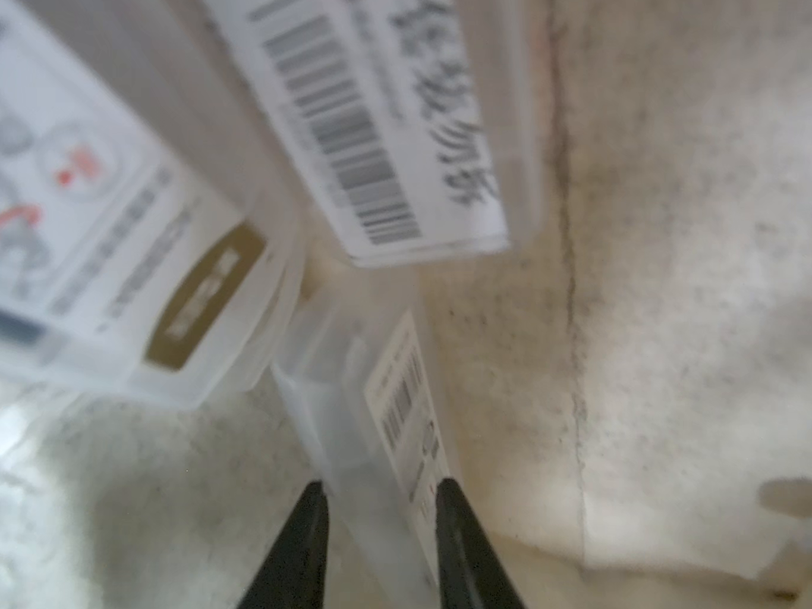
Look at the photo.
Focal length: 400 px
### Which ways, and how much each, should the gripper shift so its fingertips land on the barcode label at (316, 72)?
0.010 m left, 0.088 m up, 0.002 m back

